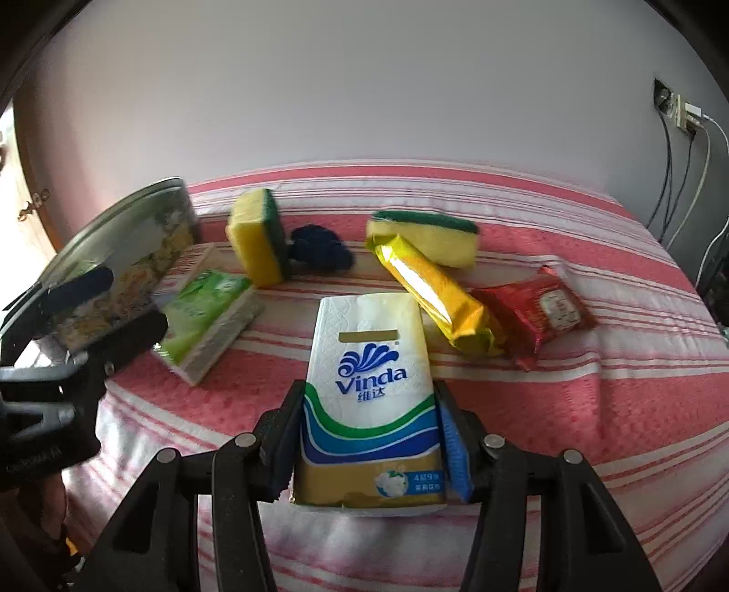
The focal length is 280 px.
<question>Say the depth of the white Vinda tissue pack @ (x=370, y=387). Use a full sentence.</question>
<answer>The camera sees the white Vinda tissue pack @ (x=370, y=387) at a depth of 10.3 centimeters.</answer>
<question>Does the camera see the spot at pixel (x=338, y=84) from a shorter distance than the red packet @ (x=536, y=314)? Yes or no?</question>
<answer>no</answer>
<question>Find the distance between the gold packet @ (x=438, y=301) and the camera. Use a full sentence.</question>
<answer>The depth of the gold packet @ (x=438, y=301) is 12.5 centimeters.</answer>
